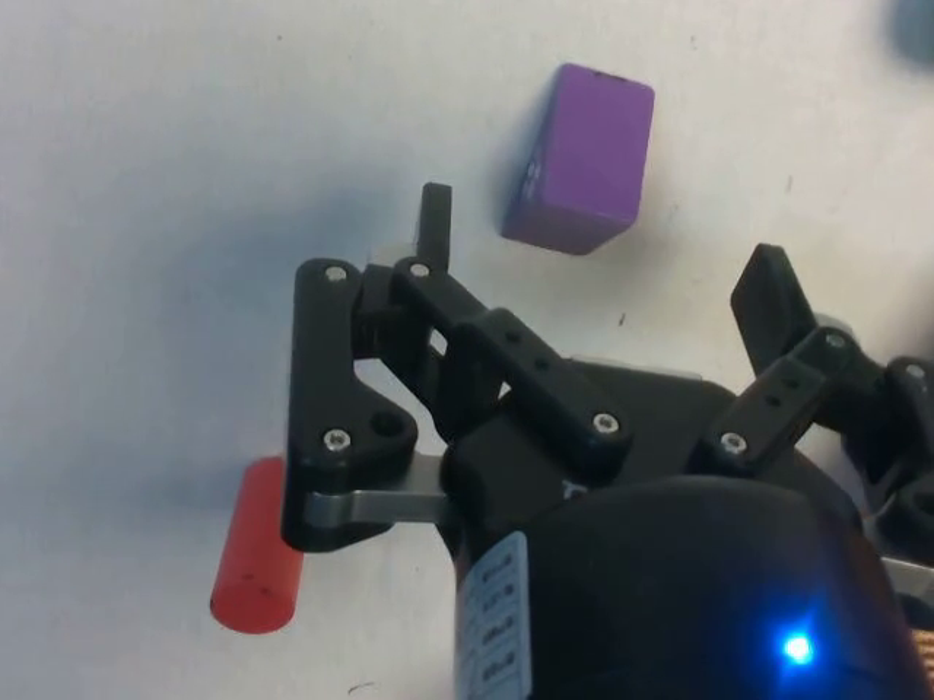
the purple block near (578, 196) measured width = 32mm
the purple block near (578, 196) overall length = 55mm
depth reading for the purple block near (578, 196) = 243mm
